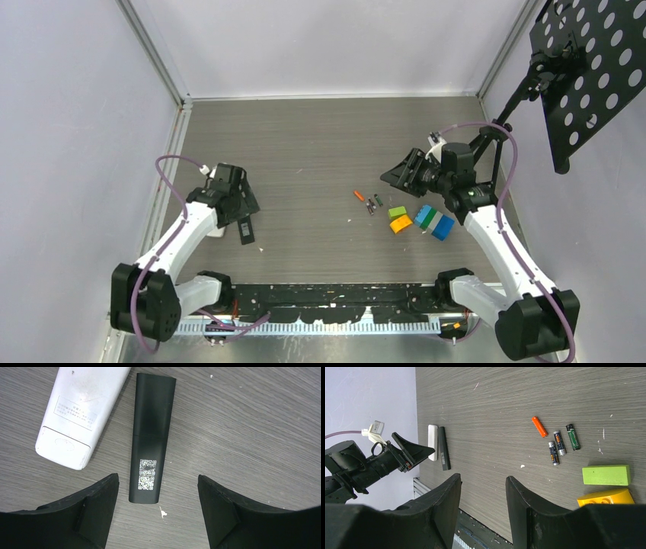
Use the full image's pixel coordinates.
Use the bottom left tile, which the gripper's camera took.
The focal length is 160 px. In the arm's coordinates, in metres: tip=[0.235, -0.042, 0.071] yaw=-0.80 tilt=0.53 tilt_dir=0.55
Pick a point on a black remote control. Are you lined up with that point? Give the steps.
Black remote control: at (151, 435)
Going straight down, the gripper lands at: (152, 461)
Error right in the image ~ -0.001 m
Error up in the image ~ 0.030 m
Image right, in the arm's axes = (cos(yaw), sin(yaw)) = (cos(-0.80), sin(-0.80)) = (0.697, -0.717)
Image up, in the arm's axes = (-sin(yaw), cos(yaw)) = (0.717, 0.697)
Move = error right * image right + error up * image up = -0.001 * (0.697, -0.717) + 0.030 * (0.717, 0.697) = (0.021, 0.022) m
Goal = tip + move = (0.235, -0.042) + (0.021, 0.022) = (0.256, -0.020) m
Length of the move = sqrt(0.021**2 + 0.022**2) = 0.030 m
Lined up (within 0.02 m)? 0.030 >= 0.02, so no
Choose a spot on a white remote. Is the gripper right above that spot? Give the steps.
White remote: at (81, 412)
Going straight down, the gripper lands at: (152, 461)
Error right in the image ~ -0.070 m
Error up in the image ~ 0.056 m
Image right, in the arm's axes = (cos(yaw), sin(yaw)) = (cos(-0.80), sin(-0.80)) = (0.697, -0.717)
Image up, in the arm's axes = (-sin(yaw), cos(yaw)) = (0.717, 0.697)
Move = error right * image right + error up * image up = -0.070 * (0.697, -0.717) + 0.056 * (0.717, 0.697) = (-0.009, 0.089) m
Goal = tip + move = (0.235, -0.042) + (-0.009, 0.089) = (0.226, 0.047) m
Length of the move = sqrt((-0.009)**2 + 0.089**2) = 0.089 m
Lined up (within 0.02 m)? 0.089 >= 0.02, so no
